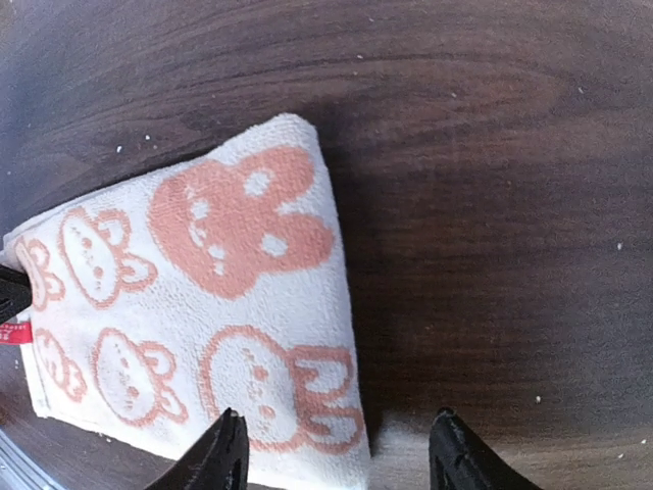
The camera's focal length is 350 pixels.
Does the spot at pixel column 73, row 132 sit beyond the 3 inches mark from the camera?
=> Yes.
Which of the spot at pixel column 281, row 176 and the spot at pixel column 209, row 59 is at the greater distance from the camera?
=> The spot at pixel column 209, row 59.
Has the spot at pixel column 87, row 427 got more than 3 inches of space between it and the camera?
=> Yes.
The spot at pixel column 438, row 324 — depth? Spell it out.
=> Four inches.
